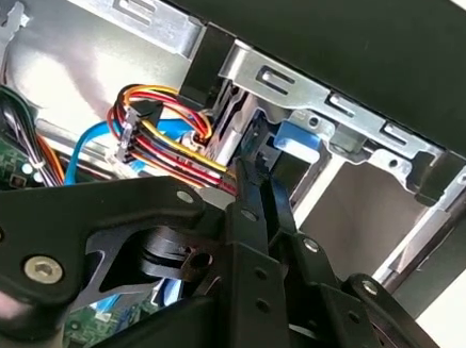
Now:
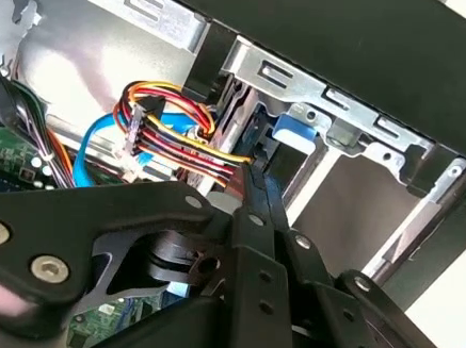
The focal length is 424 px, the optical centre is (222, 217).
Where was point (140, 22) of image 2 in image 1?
[131, 27]
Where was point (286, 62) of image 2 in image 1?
[287, 67]
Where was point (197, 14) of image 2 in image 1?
[192, 17]
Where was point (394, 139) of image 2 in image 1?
[401, 146]
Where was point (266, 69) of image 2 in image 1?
[266, 75]
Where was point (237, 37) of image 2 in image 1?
[235, 41]
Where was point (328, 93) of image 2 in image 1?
[332, 99]
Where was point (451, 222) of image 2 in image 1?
[461, 232]
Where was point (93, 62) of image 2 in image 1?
[85, 64]
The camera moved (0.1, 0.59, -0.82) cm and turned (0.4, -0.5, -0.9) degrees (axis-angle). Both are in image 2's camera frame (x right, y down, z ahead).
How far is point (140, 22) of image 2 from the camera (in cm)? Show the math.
Same point in image 1: (131, 27)
Lens distortion: small
With the camera's turn undone = (131, 27) rotated by (-0.4, 0.5, 0.9) degrees = (138, 30)
Disparity in y = 30 - 22 = 8 px, too small to triangulate
Depth ≈ 13.3 cm
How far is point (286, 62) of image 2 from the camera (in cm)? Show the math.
Same point in image 1: (287, 67)
Lens distortion: small
With the camera's turn undone = (287, 67) rotated by (-0.4, 0.5, 0.9) degrees = (293, 71)
Disparity in y = 71 - 62 = 9 px, too small to triangulate
Depth ≈ 13.8 cm
